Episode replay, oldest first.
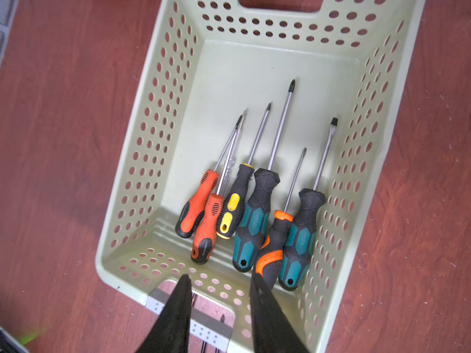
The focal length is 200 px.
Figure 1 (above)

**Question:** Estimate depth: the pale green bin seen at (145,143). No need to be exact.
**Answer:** Approximately 21 cm.

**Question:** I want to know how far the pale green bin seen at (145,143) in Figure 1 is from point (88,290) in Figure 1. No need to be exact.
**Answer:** Approximately 24 cm.

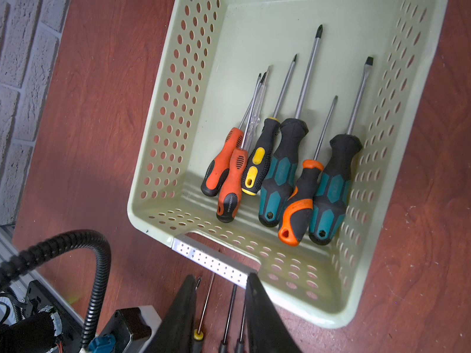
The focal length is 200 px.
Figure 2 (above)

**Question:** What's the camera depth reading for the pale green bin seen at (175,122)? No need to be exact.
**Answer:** Approximately 23 cm.

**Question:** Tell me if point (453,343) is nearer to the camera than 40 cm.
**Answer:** Yes.

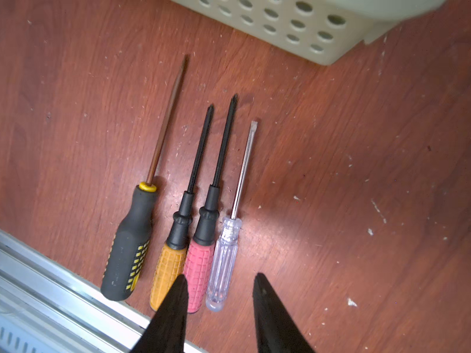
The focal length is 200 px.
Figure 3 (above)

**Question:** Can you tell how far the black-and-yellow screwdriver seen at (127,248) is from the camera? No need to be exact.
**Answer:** Approximately 15 cm.

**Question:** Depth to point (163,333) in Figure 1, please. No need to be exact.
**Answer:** Approximately 6 cm.

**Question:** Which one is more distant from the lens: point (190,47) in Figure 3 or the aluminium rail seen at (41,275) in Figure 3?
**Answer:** The aluminium rail seen at (41,275) in Figure 3.

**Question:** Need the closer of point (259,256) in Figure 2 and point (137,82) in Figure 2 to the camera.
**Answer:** Point (259,256) in Figure 2.

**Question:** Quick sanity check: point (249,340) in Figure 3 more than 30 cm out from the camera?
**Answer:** No.

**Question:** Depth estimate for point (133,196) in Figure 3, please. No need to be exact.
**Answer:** Approximately 15 cm.

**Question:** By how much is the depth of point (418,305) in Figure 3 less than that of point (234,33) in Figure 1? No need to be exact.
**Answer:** 8 cm.

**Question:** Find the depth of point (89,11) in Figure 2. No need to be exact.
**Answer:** Approximately 38 cm.

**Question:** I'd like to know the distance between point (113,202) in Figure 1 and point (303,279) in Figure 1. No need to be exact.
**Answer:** Approximately 21 cm.

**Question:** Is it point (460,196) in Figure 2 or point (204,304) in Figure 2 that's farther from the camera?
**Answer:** Point (204,304) in Figure 2.

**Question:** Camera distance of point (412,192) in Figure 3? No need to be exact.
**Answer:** Approximately 14 cm.

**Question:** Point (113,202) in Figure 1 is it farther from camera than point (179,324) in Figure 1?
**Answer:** Yes.

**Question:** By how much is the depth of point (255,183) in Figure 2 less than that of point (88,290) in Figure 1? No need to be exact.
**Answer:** 7 cm.

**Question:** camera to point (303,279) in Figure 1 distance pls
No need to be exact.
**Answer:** Approximately 22 cm.

